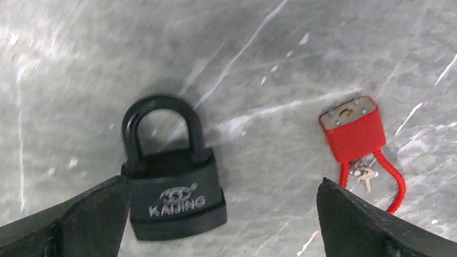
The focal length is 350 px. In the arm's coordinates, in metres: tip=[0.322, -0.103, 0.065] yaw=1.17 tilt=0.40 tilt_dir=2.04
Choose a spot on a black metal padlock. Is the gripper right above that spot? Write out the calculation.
Black metal padlock: at (174, 188)
Spot straight below the gripper: (202, 126)
Gap right in the picture: about -0.020 m
Gap up in the picture: about -0.028 m
Picture right, in the arm's axes = (cos(yaw), sin(yaw)) = (cos(1.17), sin(1.17)) = (0.390, 0.921)
Picture up, in the arm's axes = (-sin(yaw), cos(yaw)) = (-0.921, 0.390)
Move = gap right * picture right + gap up * picture up = -0.020 * (0.390, 0.921) + (-0.028) * (-0.921, 0.390) = (0.018, -0.029) m
Target = tip + move = (0.322, -0.103) + (0.018, -0.029) = (0.340, -0.132) m
Length of the move = sqrt(0.018^2 + (-0.029)^2) = 0.034 m
Lined up (within 0.02 m)? 0.034 >= 0.02, so no
